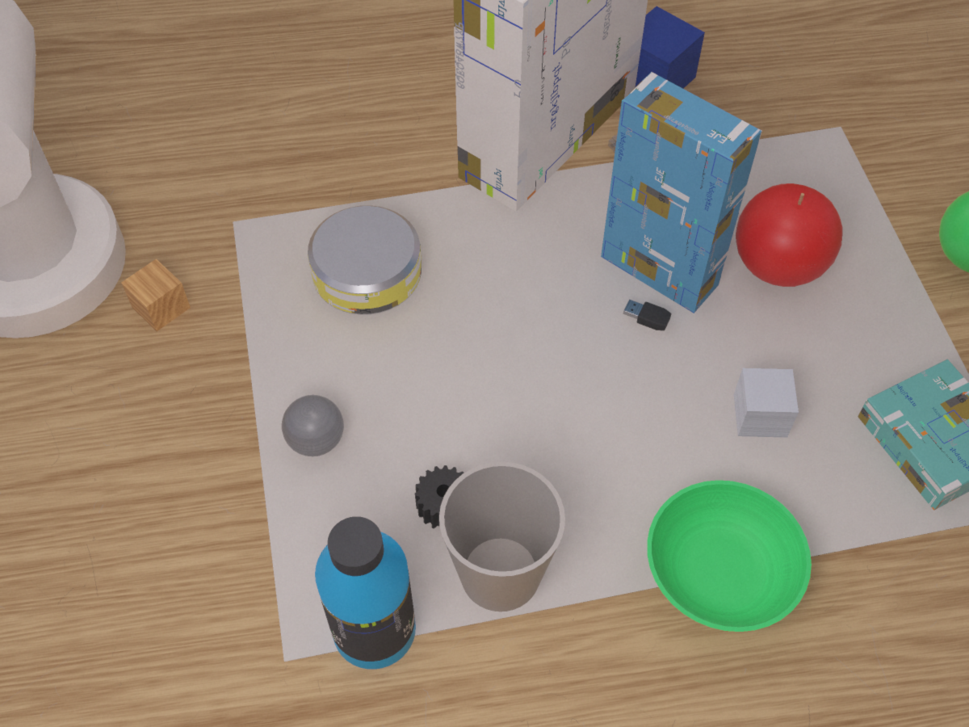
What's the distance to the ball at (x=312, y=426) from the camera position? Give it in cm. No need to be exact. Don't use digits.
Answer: Seventy-nine centimetres.
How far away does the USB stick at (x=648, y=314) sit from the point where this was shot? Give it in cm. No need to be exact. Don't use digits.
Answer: Eighty-seven centimetres.
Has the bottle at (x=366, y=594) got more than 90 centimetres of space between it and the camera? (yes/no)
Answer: No.
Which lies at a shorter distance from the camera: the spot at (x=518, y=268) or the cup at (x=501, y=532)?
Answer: The cup at (x=501, y=532).
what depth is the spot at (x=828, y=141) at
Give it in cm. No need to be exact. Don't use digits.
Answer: Ninety-eight centimetres.
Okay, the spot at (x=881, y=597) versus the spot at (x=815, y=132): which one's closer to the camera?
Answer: The spot at (x=881, y=597).
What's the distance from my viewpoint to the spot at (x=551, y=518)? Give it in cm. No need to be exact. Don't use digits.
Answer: Seventy-two centimetres.
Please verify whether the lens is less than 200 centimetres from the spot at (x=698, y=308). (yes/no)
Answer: Yes.
